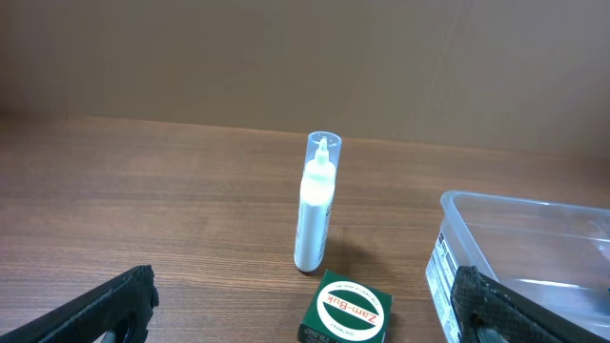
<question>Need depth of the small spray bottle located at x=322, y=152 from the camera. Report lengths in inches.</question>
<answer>10.7 in</answer>
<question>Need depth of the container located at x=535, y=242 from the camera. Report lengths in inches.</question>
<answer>12.3 in</answer>
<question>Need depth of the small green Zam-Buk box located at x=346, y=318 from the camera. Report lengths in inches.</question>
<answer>9.8 in</answer>
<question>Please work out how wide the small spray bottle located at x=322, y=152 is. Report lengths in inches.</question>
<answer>1.1 in</answer>
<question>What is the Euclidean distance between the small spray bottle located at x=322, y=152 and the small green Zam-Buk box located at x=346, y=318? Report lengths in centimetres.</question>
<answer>13.9 cm</answer>
